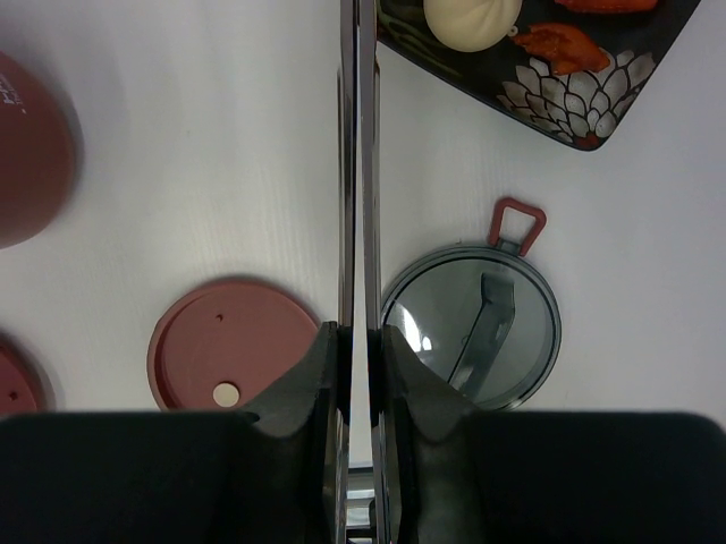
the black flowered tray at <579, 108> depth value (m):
0.29
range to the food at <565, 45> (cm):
27
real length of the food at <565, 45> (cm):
5
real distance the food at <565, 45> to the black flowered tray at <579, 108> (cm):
4
